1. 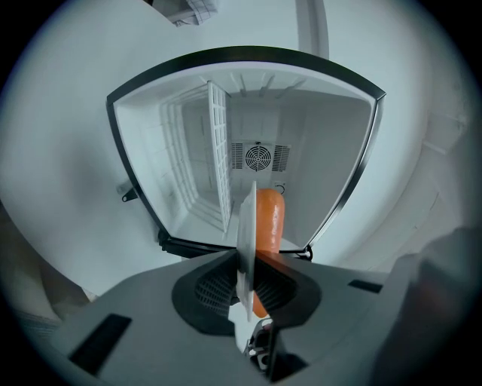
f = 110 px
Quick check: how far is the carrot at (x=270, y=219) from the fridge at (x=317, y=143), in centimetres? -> 25.5 cm
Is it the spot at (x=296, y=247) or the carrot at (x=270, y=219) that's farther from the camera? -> the spot at (x=296, y=247)
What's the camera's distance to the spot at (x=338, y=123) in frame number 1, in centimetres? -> 16.4 cm
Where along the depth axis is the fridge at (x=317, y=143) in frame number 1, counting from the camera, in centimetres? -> 24.2 cm
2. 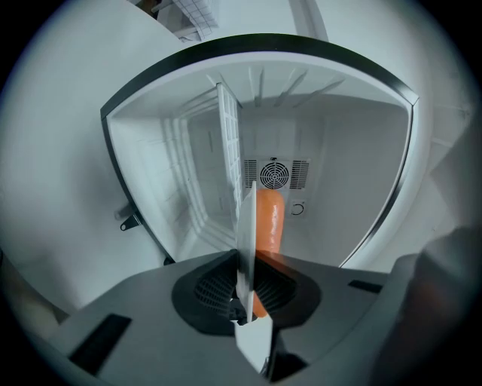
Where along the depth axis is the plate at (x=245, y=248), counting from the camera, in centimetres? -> 9.7 cm
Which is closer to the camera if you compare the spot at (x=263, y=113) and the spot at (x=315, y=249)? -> the spot at (x=263, y=113)
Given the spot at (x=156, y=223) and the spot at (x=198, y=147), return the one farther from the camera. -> the spot at (x=198, y=147)
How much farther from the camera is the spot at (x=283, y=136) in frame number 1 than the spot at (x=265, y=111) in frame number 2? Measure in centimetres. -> 7.3 cm
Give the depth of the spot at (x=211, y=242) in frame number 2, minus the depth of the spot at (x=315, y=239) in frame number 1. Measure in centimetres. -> 5.5 cm
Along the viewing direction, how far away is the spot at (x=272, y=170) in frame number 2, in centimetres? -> 29.9 cm
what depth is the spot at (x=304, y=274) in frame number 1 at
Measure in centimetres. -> 5.5 cm
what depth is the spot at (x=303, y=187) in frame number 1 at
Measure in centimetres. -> 30.9 cm
